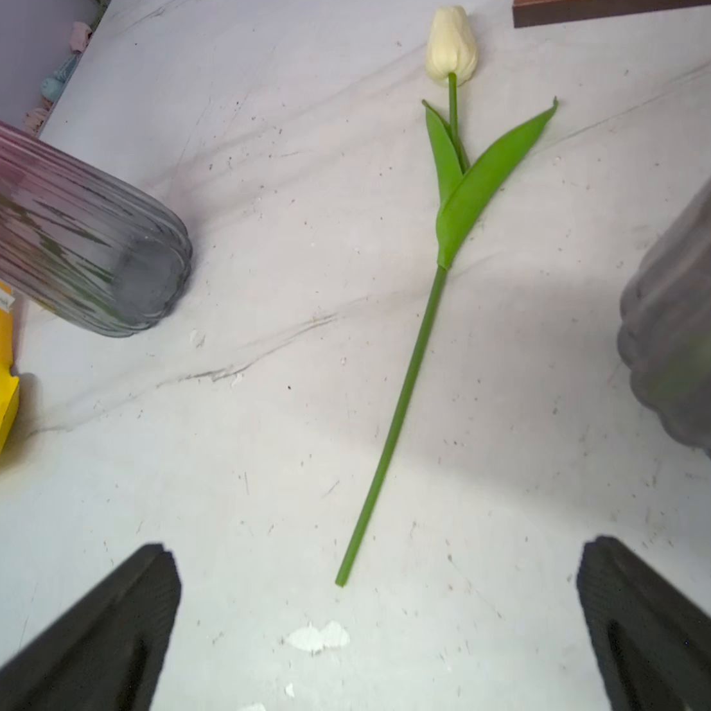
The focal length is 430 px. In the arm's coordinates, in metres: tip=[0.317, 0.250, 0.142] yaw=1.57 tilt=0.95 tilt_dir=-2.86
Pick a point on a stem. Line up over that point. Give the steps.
Stem: pixel (442, 273)
Where the gripper would land: (474, 547)
Error right in the picture ≈ -0.005 m
Error up in the picture ≈ 0.132 m
Picture right, in the arm's axes = (cos(yaw), sin(yaw)) = (cos(1.57), sin(1.57)) = (0.001, 1.000)
Picture up, in the arm's axes = (-sin(yaw), cos(yaw)) = (-1.000, 0.001)
Move = error right * picture right + error up * picture up = -0.005 * (0.001, 1.000) + 0.132 * (-1.000, 0.001) = (-0.132, -0.005) m
New position = tip + move = (0.317, 0.250) + (-0.132, -0.005) = (0.185, 0.245) m
Length of the move = sqrt((-0.132)^2 + (-0.005)^2) = 0.132 m
Lined up before moving (within 0.02 m)? 0.132 >= 0.02, so no
